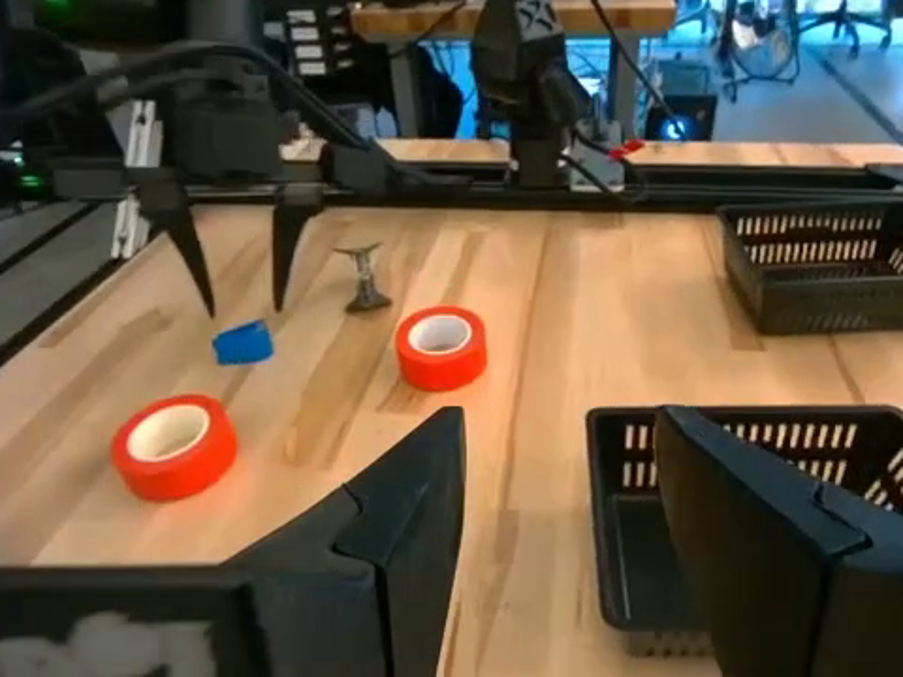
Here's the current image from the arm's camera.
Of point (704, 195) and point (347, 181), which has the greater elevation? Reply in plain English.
Point (347, 181) is higher.
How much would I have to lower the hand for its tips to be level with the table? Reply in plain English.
The drop is 19 centimeters.
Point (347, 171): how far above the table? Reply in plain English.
It's 12 centimeters up.
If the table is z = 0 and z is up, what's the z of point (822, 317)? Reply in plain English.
It's 2 centimeters up.
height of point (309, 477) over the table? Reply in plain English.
It's 0 centimeters up.
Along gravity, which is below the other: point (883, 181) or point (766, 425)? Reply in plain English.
Point (883, 181) is lower.
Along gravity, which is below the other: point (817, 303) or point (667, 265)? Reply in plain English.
It's point (667, 265).
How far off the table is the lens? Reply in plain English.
It's 27 centimeters up.
